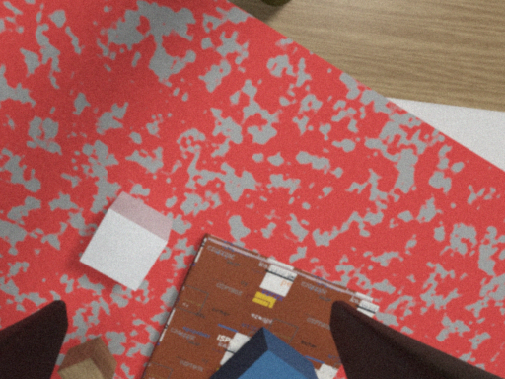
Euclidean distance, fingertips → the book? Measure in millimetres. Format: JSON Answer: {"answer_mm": 170}
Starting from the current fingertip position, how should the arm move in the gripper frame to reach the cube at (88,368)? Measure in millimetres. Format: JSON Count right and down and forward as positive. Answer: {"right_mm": -72, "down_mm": 121, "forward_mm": 125}
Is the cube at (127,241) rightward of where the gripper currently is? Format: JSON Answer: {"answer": false}
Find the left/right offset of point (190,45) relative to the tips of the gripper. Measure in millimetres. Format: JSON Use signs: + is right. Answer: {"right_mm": -5}
